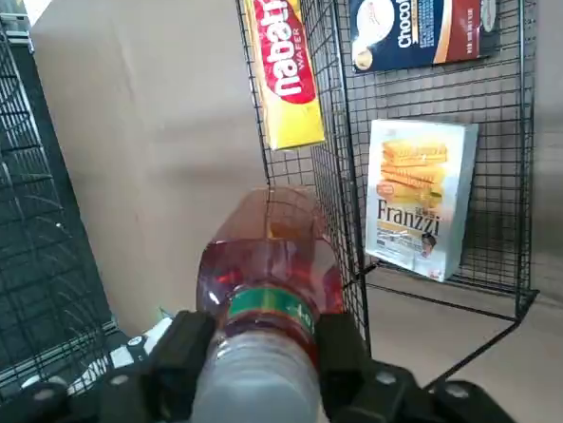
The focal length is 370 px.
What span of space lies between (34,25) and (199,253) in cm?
105.2

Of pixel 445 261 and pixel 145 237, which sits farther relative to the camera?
pixel 145 237

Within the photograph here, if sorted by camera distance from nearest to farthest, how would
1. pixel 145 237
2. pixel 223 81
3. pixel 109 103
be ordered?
pixel 223 81 < pixel 109 103 < pixel 145 237

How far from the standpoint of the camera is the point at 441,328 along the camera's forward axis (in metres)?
0.443

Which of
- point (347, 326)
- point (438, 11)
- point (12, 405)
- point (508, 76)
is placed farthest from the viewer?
point (508, 76)

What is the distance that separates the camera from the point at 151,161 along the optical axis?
35.22 inches

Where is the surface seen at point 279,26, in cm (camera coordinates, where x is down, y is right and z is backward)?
(-11.1, -0.1, -21.8)

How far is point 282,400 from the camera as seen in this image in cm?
9.7

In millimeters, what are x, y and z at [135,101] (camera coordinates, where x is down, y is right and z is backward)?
(-259, -343, -866)

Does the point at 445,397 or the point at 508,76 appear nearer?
the point at 445,397

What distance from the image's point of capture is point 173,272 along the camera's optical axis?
3.252 feet

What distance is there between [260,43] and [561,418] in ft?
1.516

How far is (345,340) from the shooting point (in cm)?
12.0

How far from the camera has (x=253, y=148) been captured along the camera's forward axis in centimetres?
60.4

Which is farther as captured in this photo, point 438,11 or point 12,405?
point 438,11

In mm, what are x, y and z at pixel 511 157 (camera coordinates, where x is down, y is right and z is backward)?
(-51, 215, -338)

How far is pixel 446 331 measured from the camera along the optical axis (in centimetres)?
44.0

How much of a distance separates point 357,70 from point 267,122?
169 mm

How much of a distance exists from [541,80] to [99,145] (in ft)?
3.718

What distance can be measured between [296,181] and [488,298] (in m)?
0.293

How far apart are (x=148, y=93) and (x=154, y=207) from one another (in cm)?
29.5

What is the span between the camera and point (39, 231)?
1.443 metres

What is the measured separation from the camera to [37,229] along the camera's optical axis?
1432 millimetres
